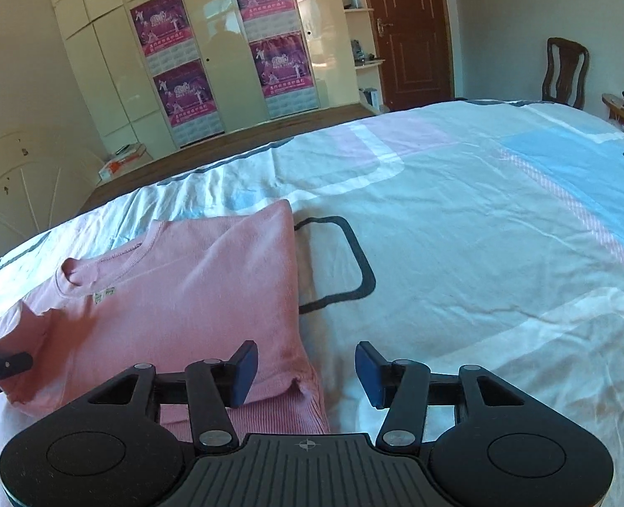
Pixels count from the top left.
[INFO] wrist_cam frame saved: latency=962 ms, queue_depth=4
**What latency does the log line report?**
The log line reports a latency of 962 ms.

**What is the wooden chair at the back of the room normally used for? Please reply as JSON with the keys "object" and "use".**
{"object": "wooden chair", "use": "sitting on"}

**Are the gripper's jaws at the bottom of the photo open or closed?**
The gripper's jaws are open.

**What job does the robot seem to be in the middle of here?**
Folding clothing on a bed

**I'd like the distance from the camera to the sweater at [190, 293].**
26.0 centimetres

